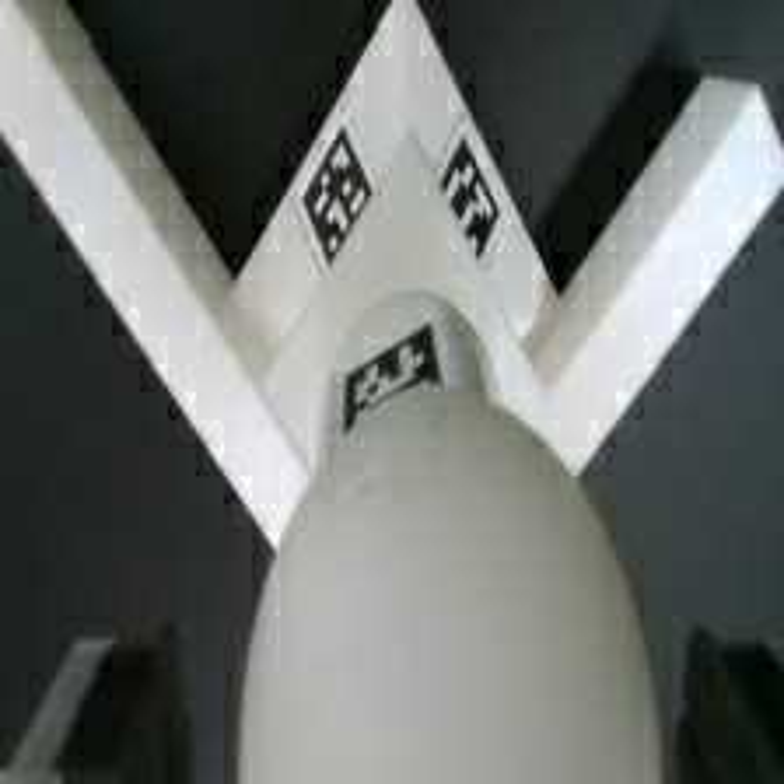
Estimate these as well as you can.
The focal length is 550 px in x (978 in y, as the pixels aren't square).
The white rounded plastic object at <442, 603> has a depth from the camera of 0.064 m.
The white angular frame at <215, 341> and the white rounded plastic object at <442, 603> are 0.132 m apart.
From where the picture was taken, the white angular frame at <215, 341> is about 0.178 m away.
